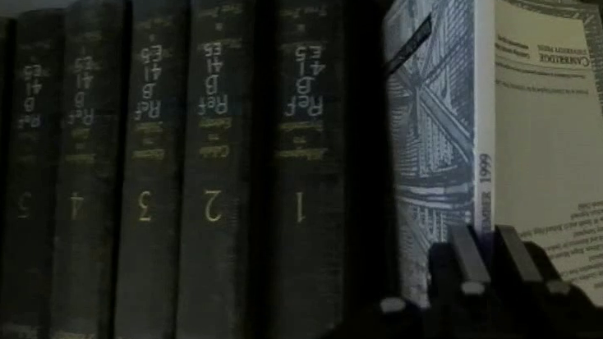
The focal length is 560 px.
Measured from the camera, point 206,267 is 30 centimeters away.
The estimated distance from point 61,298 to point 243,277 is 13 centimeters.
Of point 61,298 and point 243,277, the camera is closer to point 243,277.
